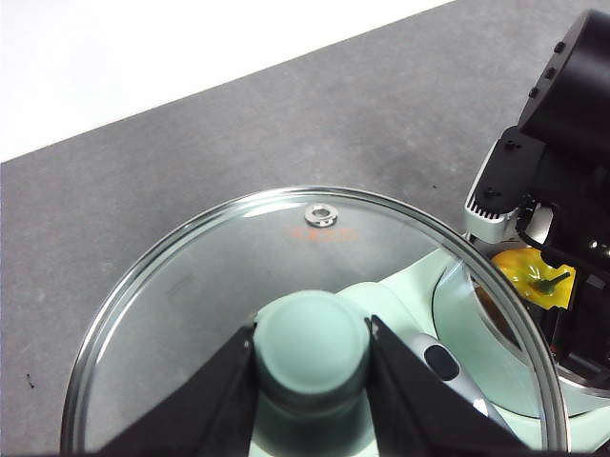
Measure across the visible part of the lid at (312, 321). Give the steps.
True span ≈ 14.7 cm
Edges: (93, 321), (531, 321)
Span in pixels = 531 − 93 = 438 px
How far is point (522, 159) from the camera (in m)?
0.232
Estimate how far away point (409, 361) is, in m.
0.093
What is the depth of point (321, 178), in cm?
51.8
